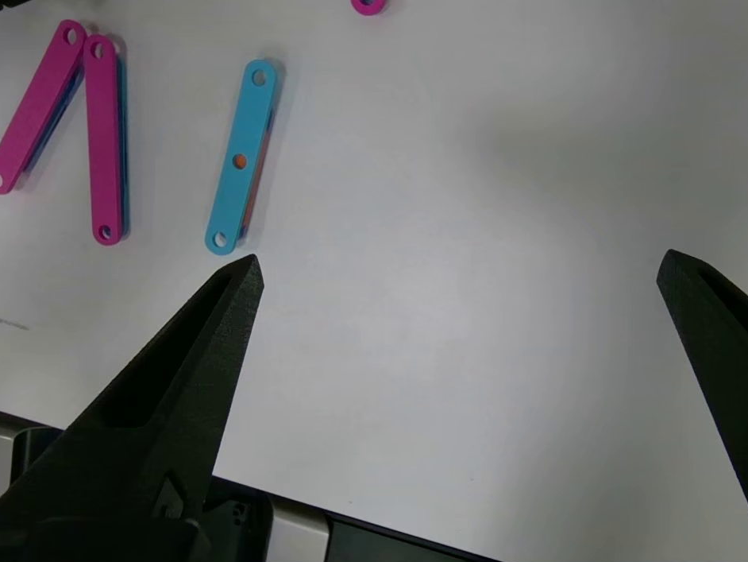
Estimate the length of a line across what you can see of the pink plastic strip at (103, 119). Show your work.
Real size ≈ 12.9 cm
Opposite edges: (99, 35), (110, 244)
Size in pixels = √((110 − 99)² + (244 − 35)²) = 209 px
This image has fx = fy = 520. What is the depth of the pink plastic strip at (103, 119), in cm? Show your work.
Depth = focal length × real size / size in pixels = 520 × 12.9 / 209 = 32.1 cm
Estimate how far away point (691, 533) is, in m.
0.319
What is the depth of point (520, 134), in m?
0.295
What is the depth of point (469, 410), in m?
0.330
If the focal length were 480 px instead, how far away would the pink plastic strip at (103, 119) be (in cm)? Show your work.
Depth = focal length × real size / size in pixels = 480 × 12.9 / 209 = 29.6 cm
